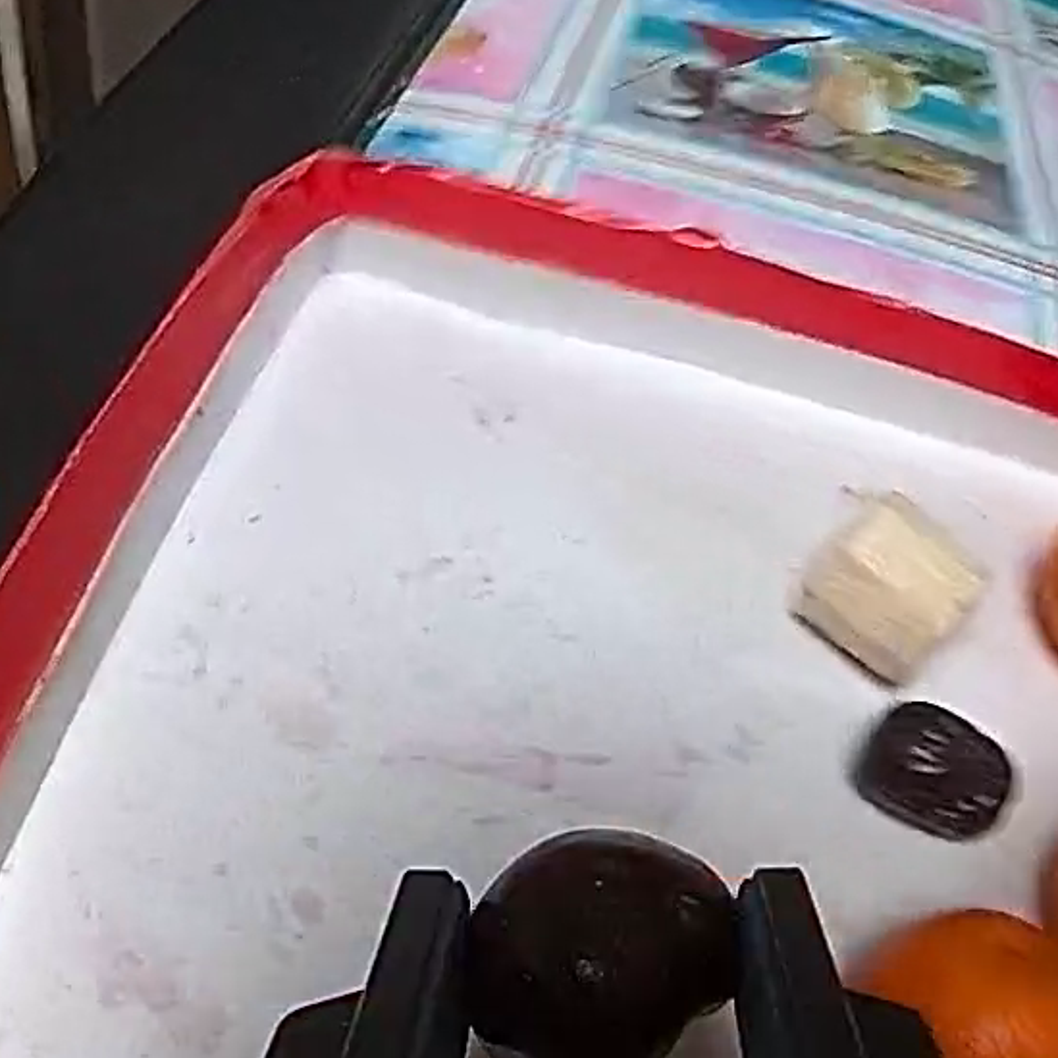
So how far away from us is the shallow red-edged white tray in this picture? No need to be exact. 208 millimetres.
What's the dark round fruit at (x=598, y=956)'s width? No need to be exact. Best guess: 29 millimetres.
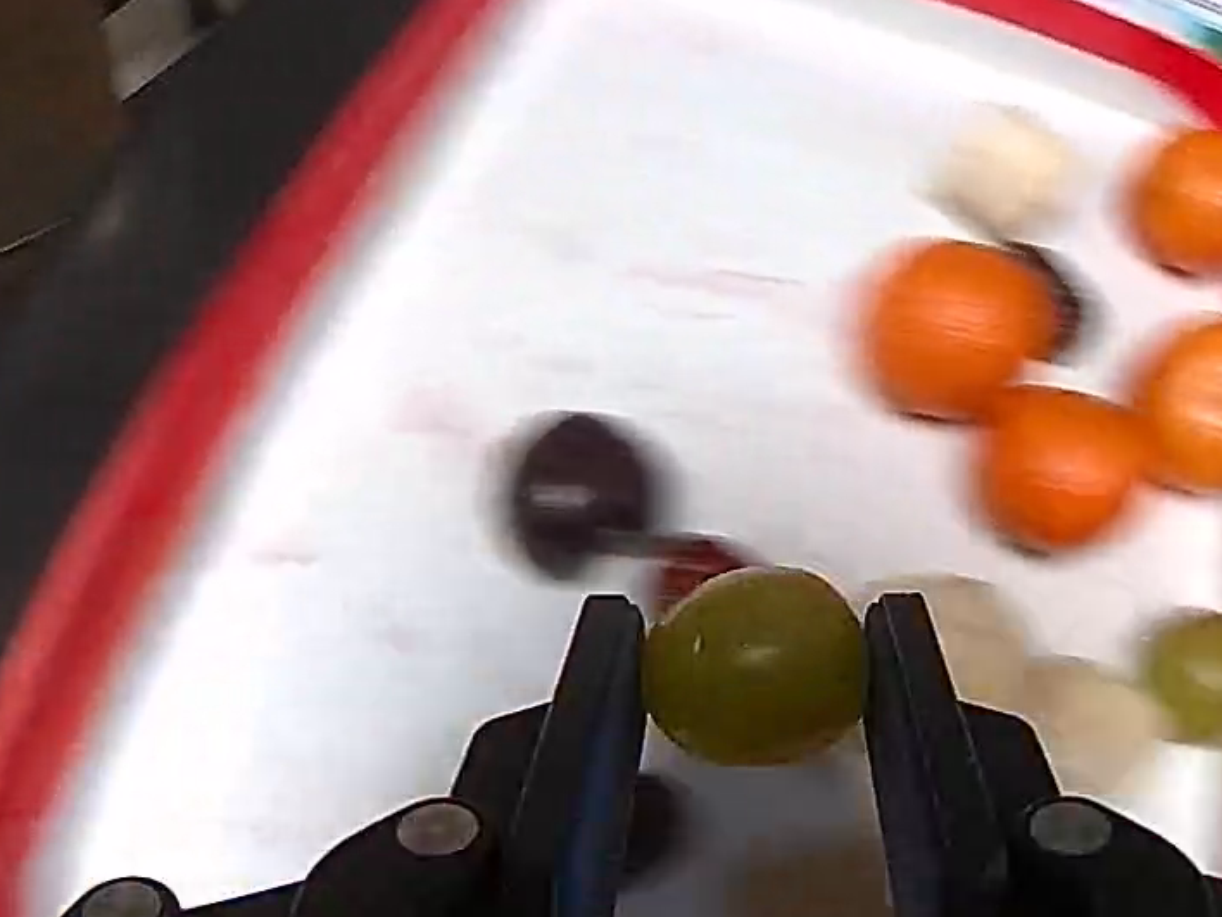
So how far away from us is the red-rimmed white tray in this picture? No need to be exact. 238 millimetres.
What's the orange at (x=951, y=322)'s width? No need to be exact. Best guess: 37 millimetres.
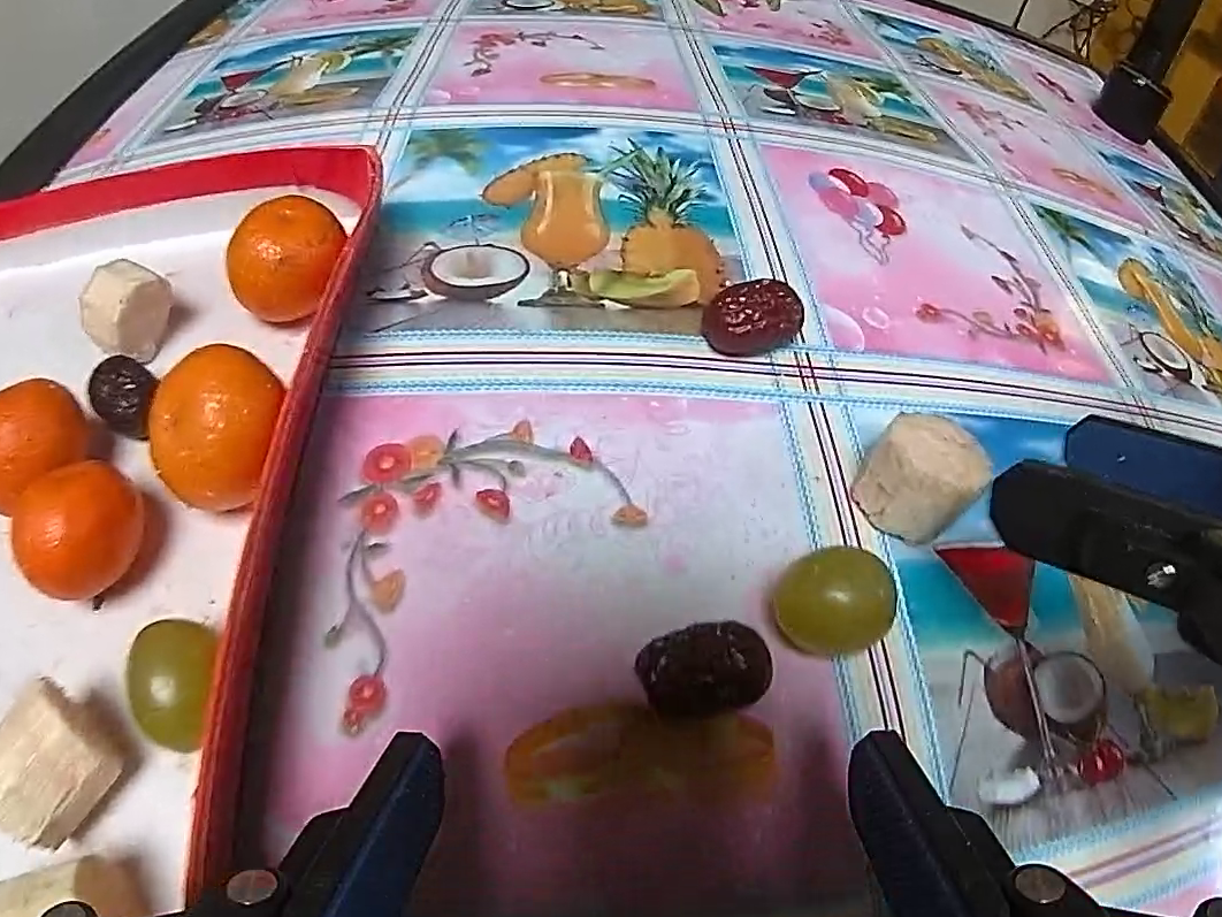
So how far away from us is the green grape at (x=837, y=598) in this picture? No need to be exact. 141 millimetres.
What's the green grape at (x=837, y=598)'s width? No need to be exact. Best guess: 27 millimetres.
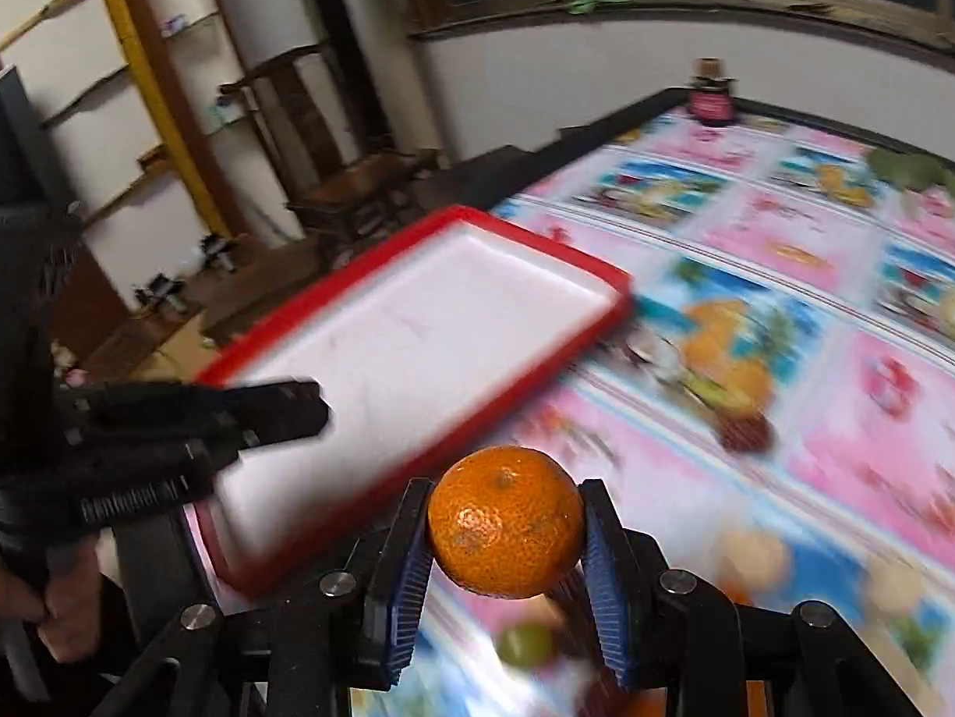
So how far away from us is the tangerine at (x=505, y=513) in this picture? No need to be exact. 101 millimetres.
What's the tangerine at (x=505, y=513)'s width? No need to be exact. Best guess: 36 millimetres.
